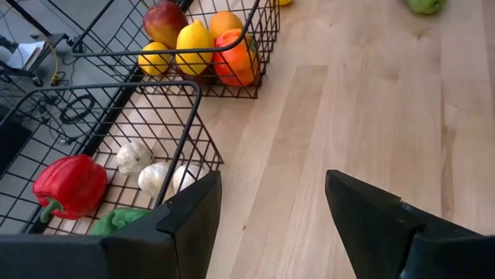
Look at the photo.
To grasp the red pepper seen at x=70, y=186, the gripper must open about 0.080 meters.
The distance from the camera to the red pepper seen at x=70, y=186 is 0.316 meters.
